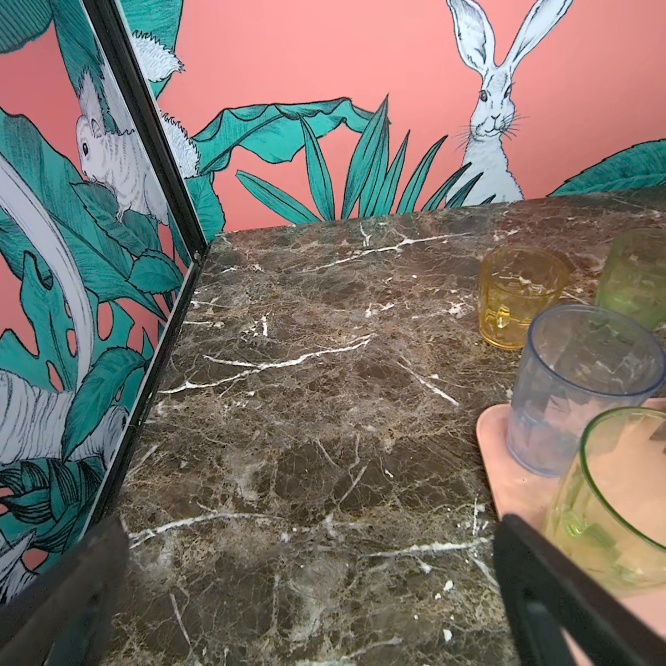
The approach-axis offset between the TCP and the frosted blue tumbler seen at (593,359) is 19.4 cm.
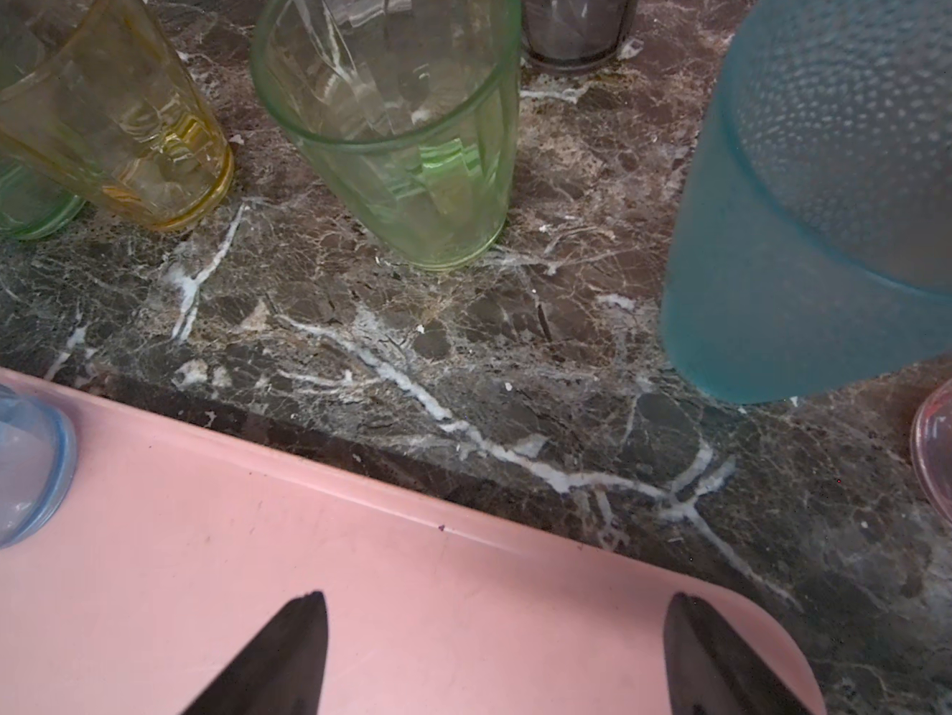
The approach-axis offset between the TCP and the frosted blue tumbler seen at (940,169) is 7.2 cm.
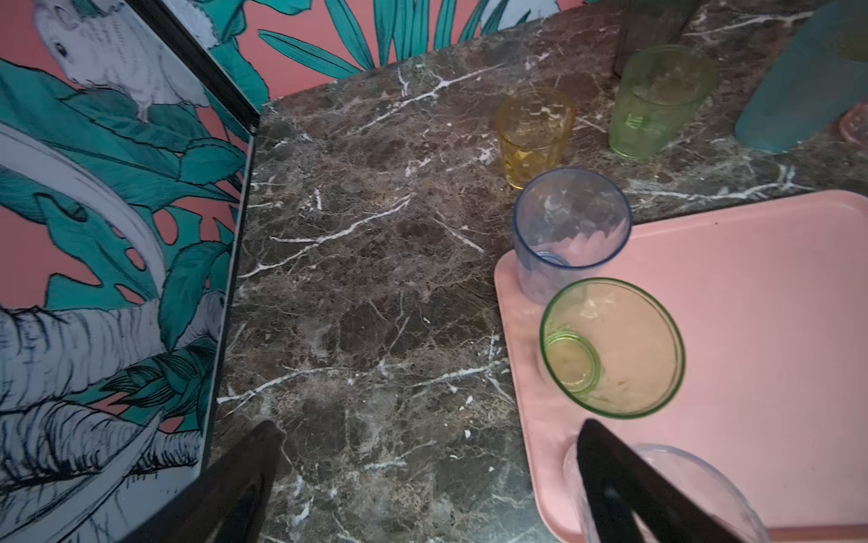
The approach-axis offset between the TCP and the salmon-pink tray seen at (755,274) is 20.9 cm.
